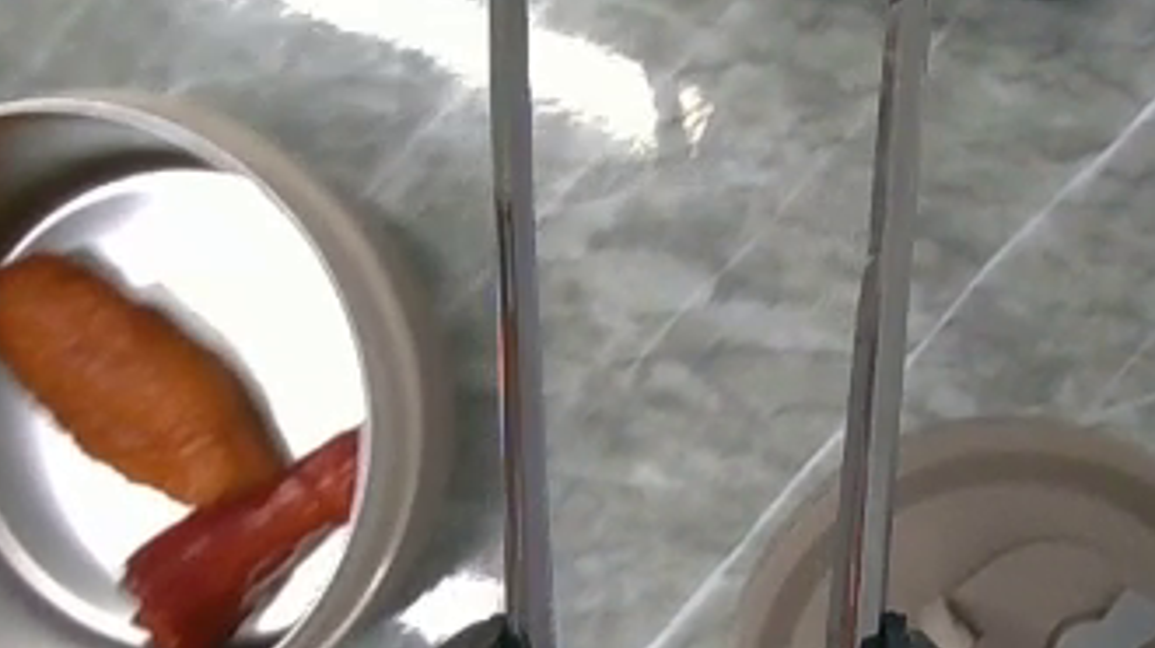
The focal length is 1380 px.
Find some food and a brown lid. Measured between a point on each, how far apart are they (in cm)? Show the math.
Food: at (141, 397), depth ≈ 26.6 cm
Brown lid: at (1069, 565), depth ≈ 26.7 cm
Difference in the image plane ≈ 18.3 cm
Depth difference = 26.7 - 26.6 = 0.1 cm
Total distance = √(difference in the image plane² + depth difference²) = √(18.3² + 0.1²) = 18.3 cm
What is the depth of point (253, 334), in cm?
28.2
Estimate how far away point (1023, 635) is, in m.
0.268
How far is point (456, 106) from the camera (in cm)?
28.1
